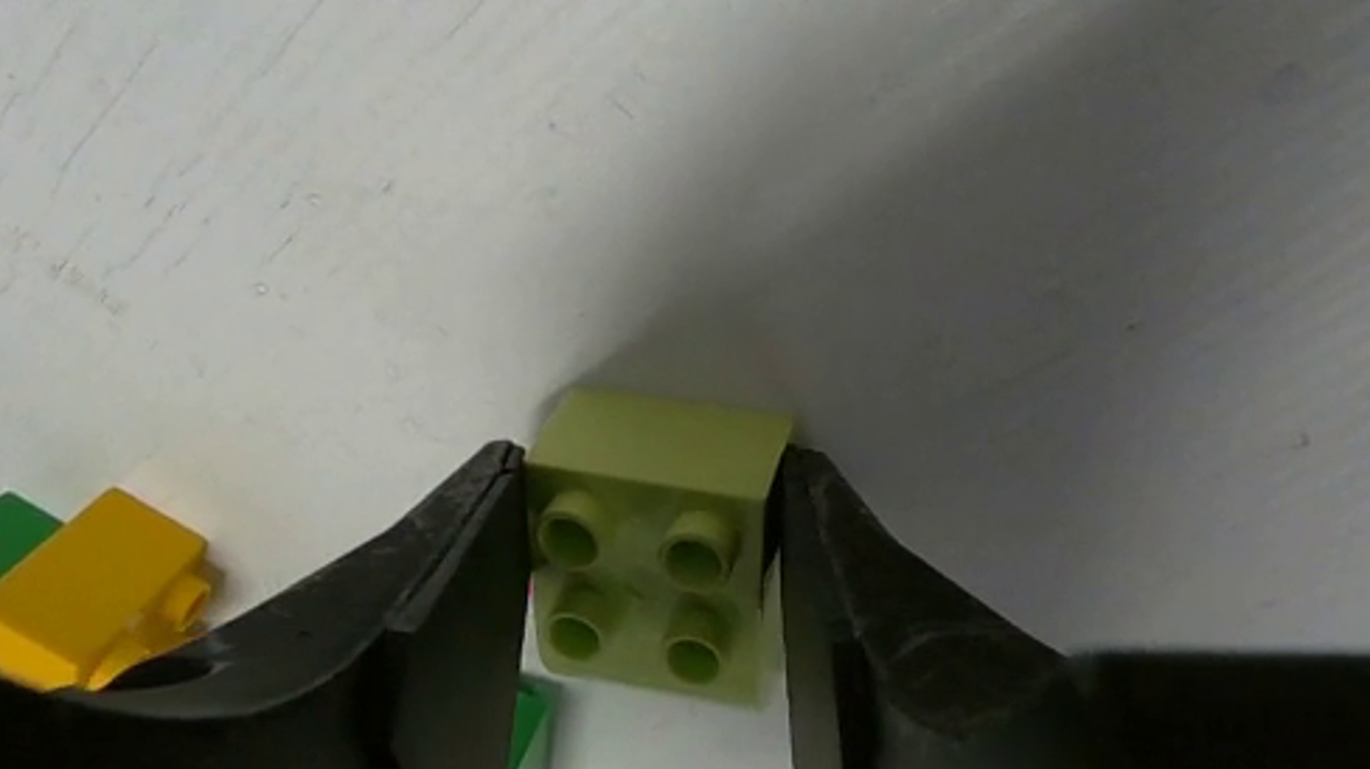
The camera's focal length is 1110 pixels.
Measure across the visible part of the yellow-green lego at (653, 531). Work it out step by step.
Physical size ≈ 3.8 cm
Edge pixels: (635, 684), (670, 403)
Size in pixels = √((670 − 635)² + (684 − 403)²) = 283 px
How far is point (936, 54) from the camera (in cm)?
12.0
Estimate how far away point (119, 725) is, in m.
0.044
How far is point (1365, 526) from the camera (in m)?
0.134
